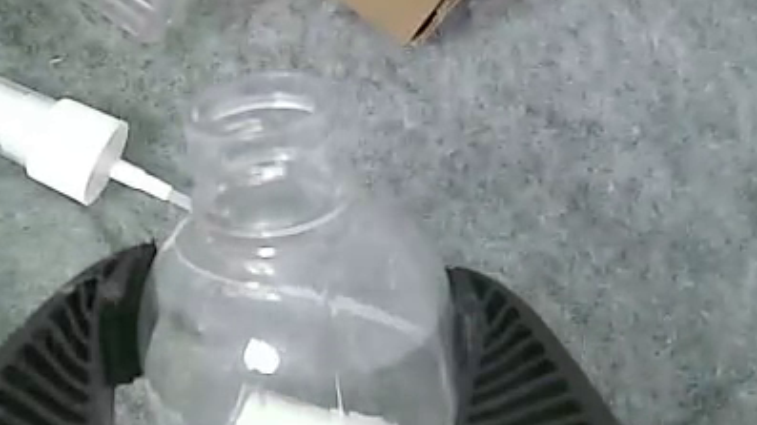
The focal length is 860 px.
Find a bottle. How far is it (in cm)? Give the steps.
Position in the image: (296, 324)
Edges: (142, 338), (447, 338)
Size in the image = 447 - 142 = 305 px
True size ≈ 4.5 cm
Depth = focal length · true size / size in the image = 860 · 4.5 / 305 = 12.7 cm
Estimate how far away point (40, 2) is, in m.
0.234
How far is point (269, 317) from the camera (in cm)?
12.5
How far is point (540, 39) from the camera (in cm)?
24.2
